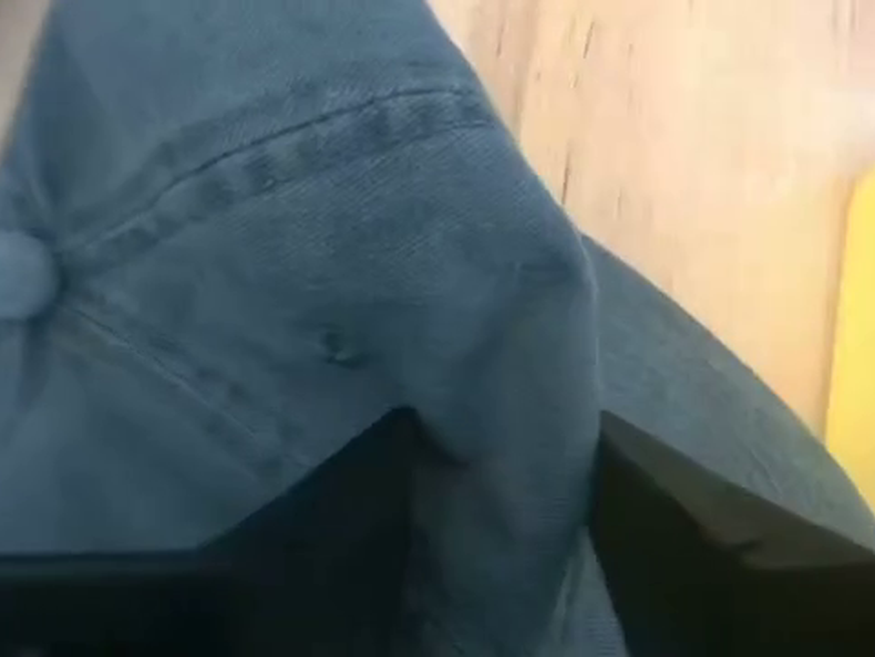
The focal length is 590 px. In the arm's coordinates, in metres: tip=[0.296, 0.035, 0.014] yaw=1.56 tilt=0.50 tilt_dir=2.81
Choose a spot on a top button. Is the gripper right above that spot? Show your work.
Top button: pixel (6, 265)
Going straight down, the gripper lands at: (507, 432)
Gap right in the image ~ -0.094 m
Gap up in the image ~ 0.030 m
Image right, in the arm's axes = (cos(yaw), sin(yaw)) = (cos(1.56), sin(1.56)) = (0.011, 1.000)
Image up, in the arm's axes = (-sin(yaw), cos(yaw)) = (-1.000, 0.011)
Move = gap right * image right + gap up * image up = -0.094 * (0.011, 1.000) + 0.030 * (-1.000, 0.011) = (-0.031, -0.094) m
Goal = tip + move = (0.296, 0.035) + (-0.031, -0.094) = (0.265, -0.059) m
Length of the move = sqrt((-0.031)**2 + (-0.094)**2) = 0.099 m
Lined up (within 0.02 m)? 0.099 >= 0.02, so no
